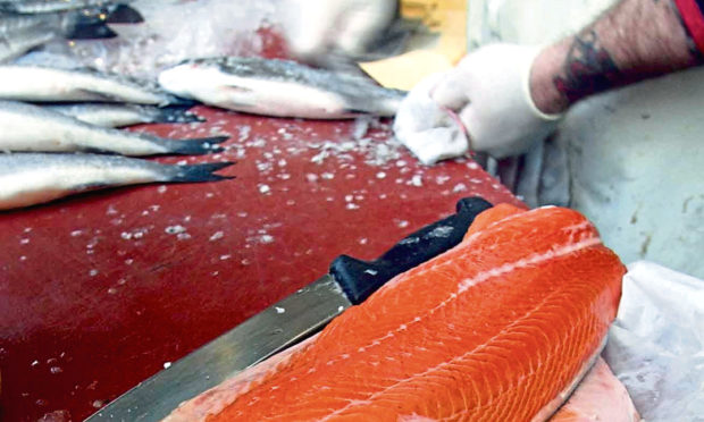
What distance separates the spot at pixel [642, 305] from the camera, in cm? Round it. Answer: 61 cm
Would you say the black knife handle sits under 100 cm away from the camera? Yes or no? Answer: yes
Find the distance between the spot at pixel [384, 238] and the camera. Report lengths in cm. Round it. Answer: 72 cm
